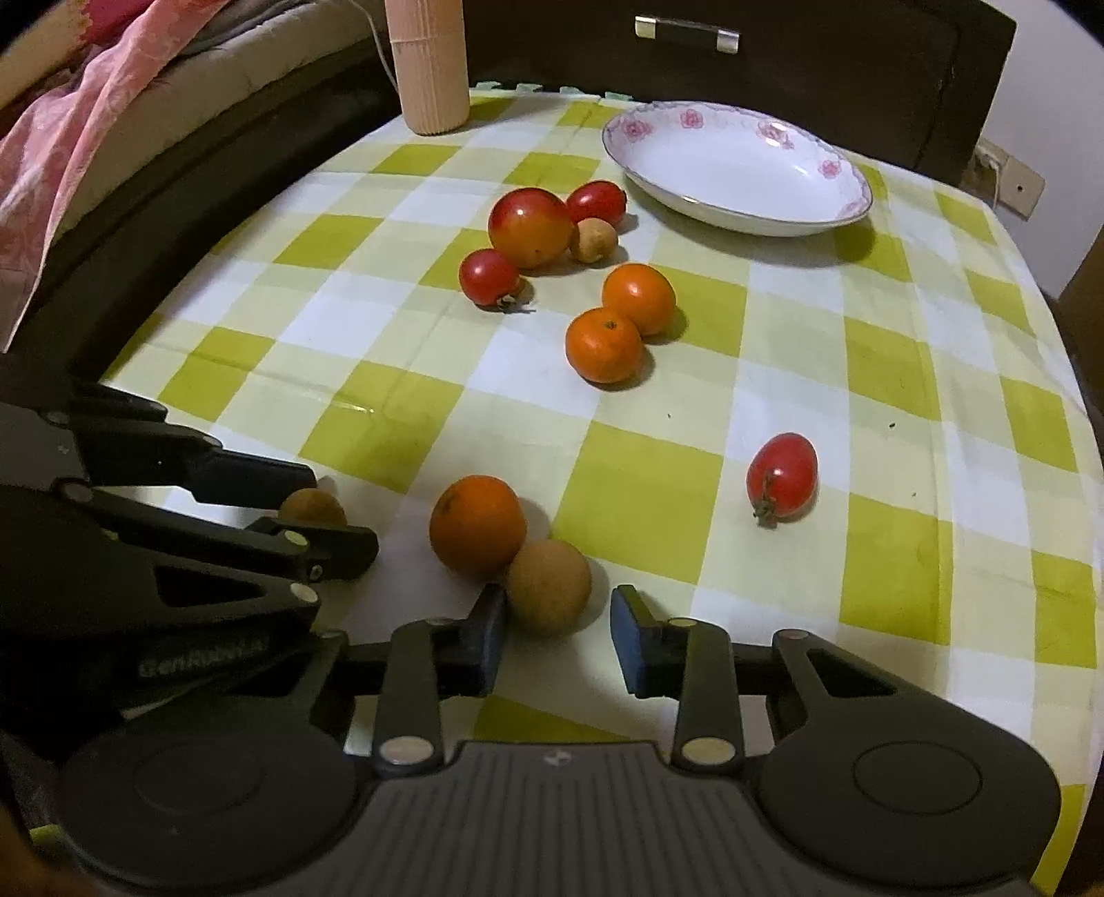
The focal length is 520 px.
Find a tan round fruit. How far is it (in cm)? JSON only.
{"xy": [550, 574], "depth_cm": 14.1}
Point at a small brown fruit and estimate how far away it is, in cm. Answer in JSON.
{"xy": [595, 238], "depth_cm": 24.3}
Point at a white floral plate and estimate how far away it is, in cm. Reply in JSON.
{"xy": [726, 166], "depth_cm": 30.5}
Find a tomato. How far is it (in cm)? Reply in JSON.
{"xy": [784, 468], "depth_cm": 17.1}
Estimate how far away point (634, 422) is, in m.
0.207
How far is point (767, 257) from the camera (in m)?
0.263
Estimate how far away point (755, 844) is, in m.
0.039
